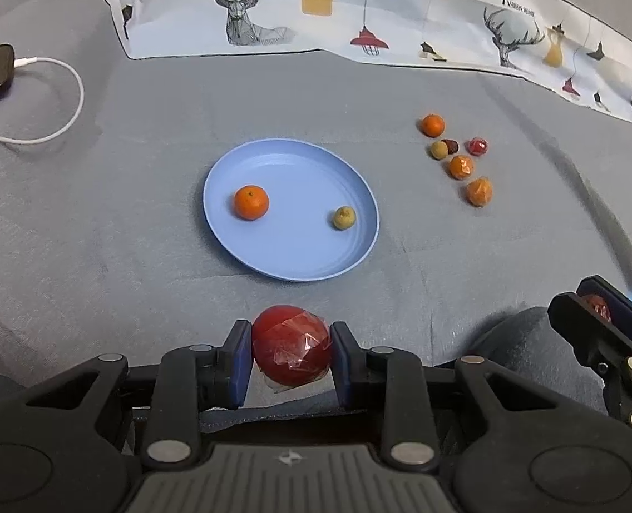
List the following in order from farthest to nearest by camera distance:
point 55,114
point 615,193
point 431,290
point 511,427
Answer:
point 615,193, point 431,290, point 55,114, point 511,427

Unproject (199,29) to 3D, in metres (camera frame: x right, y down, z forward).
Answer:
(-0.195, -0.384, 0.606)

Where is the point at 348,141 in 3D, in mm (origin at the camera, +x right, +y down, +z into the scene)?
(46, -160, 560)

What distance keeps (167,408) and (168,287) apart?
12.92 inches

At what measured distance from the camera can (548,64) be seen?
833 mm

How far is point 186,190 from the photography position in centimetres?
44.4

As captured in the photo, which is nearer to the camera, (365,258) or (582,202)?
(365,258)

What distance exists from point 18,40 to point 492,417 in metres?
0.468

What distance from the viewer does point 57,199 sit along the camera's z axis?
312mm

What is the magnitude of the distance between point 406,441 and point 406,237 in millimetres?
440

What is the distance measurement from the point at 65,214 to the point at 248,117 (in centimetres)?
29.9

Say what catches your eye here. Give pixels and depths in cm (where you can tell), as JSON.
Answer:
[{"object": "white charging cable", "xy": [82, 98]}, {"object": "deer-print cloth", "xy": [334, 5], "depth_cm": 68.4}, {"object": "small yellow-green fruit", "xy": [343, 218], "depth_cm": 46.0}, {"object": "red plastic-wrapped fruit", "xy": [292, 352], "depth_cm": 12.9}, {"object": "blue plate", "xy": [306, 260], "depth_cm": 43.8}]

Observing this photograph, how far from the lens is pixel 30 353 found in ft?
0.762

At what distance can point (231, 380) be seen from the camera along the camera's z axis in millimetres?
99

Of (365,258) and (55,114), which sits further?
(365,258)

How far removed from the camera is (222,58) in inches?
23.35

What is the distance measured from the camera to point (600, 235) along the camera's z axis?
23.60 inches

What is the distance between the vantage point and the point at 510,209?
57.0 cm
